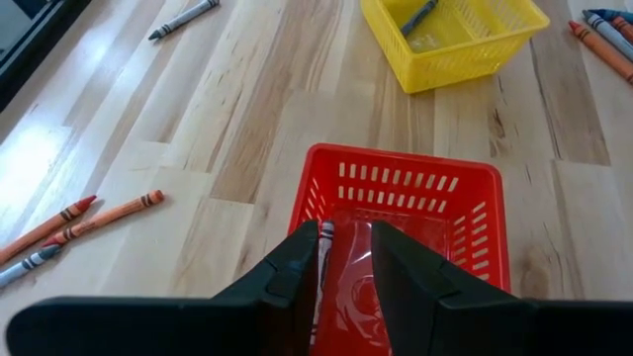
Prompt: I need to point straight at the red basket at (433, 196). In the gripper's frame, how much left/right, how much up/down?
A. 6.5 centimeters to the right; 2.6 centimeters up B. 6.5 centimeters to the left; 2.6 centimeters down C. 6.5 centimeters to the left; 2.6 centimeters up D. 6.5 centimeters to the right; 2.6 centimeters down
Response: D. 6.5 centimeters to the right; 2.6 centimeters down

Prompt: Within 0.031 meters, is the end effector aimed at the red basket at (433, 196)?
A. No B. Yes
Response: A. No

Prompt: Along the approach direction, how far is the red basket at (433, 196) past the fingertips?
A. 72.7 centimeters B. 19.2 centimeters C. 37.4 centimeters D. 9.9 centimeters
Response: D. 9.9 centimeters

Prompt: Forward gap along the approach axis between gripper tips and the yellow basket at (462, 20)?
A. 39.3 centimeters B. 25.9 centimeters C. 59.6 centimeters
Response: B. 25.9 centimeters

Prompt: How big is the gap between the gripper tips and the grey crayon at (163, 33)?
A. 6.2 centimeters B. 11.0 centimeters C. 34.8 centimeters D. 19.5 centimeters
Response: C. 34.8 centimeters

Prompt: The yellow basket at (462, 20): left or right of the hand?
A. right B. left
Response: A. right

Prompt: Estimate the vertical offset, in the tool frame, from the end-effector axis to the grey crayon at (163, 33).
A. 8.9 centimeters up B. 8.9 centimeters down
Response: A. 8.9 centimeters up

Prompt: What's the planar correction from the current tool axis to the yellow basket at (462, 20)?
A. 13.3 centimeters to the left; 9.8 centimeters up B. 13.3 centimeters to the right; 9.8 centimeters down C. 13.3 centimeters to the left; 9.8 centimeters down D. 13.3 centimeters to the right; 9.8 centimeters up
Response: D. 13.3 centimeters to the right; 9.8 centimeters up

